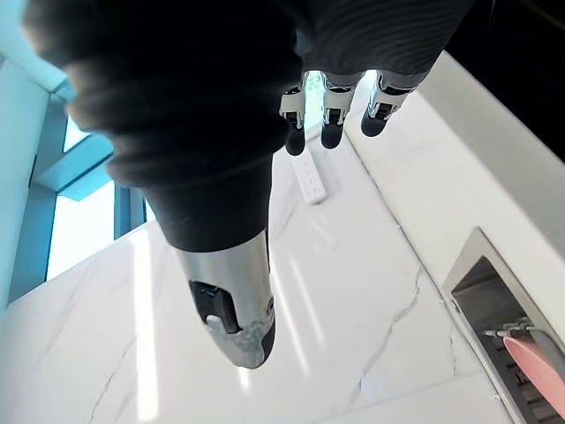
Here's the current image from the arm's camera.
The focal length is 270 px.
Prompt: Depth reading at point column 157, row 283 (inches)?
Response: Approximately 41.1 in.

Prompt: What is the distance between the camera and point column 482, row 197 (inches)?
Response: Approximately 10.7 in.

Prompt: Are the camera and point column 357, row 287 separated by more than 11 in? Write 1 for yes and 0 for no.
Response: 1

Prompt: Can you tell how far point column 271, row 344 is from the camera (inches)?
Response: Approximately 3.4 in.

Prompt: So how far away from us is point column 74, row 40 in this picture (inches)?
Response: Approximately 1.8 in.

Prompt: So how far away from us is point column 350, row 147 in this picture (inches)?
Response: Approximately 35.2 in.

